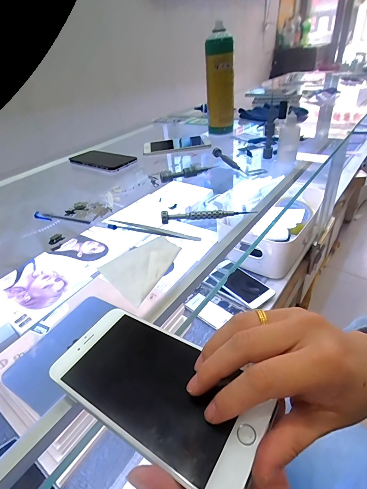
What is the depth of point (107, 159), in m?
0.61
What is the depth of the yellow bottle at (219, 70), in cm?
65.9
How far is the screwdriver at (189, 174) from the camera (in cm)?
50.9
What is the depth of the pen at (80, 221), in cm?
41.4
